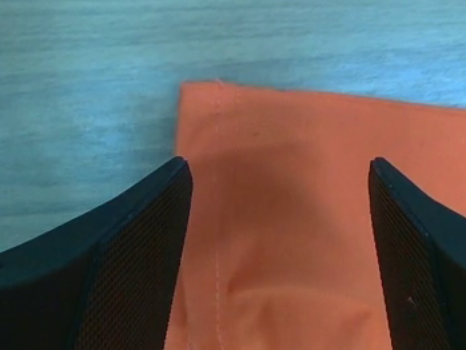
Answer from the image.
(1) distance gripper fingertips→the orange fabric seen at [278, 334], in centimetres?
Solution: 7.5 cm
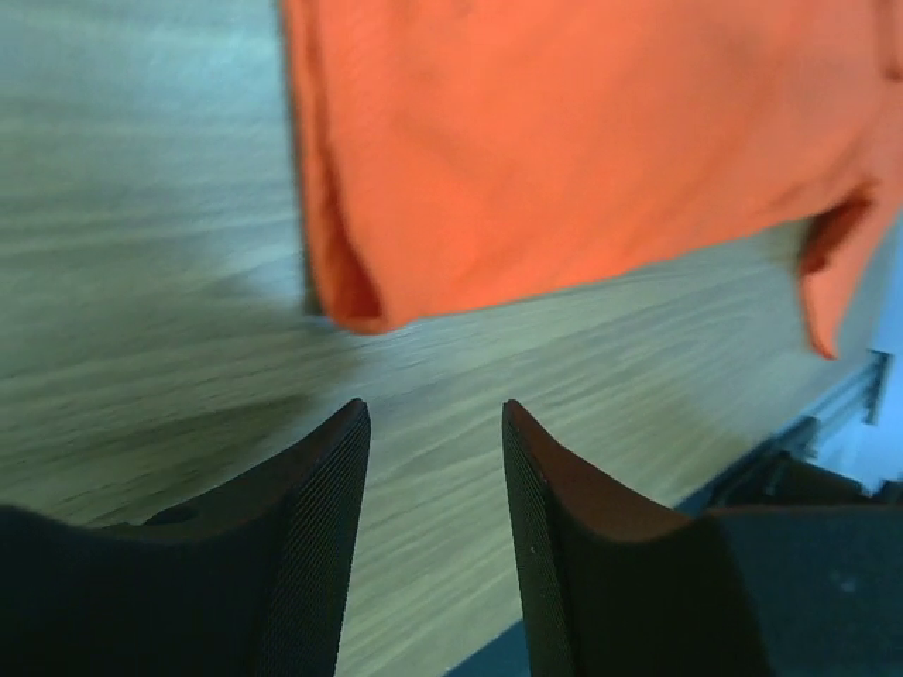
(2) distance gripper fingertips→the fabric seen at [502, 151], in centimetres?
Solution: 8.4 cm
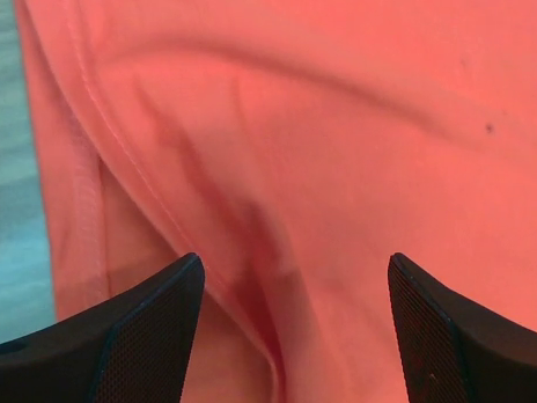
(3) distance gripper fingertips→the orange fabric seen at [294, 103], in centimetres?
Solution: 7.9 cm
